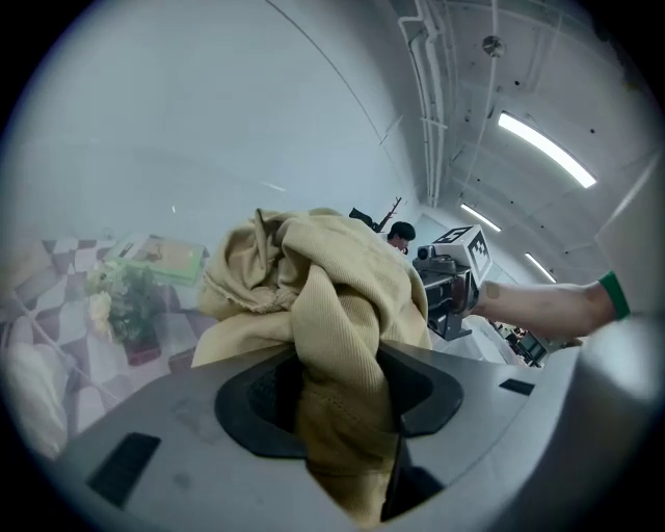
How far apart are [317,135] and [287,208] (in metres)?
0.742

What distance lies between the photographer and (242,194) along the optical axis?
1.075m

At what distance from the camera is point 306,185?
1.458 metres

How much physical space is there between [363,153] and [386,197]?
1276 millimetres

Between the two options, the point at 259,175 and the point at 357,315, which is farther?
the point at 259,175

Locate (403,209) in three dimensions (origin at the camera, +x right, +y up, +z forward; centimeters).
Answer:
(181.6, 149.6, 387.8)

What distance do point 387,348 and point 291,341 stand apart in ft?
0.178

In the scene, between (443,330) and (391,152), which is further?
(391,152)

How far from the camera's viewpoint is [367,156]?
1779 millimetres

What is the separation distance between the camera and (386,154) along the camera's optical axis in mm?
2001

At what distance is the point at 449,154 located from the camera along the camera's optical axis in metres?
2.522

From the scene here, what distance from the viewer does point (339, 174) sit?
65.58 inches

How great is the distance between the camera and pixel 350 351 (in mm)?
70

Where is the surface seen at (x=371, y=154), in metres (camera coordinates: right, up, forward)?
(0.474, 1.469, 1.800)

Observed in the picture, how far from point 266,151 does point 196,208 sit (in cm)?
66.3

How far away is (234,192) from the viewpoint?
1012 millimetres

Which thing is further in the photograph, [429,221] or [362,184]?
[429,221]

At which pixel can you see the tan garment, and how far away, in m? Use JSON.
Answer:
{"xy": [349, 354], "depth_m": 0.070}
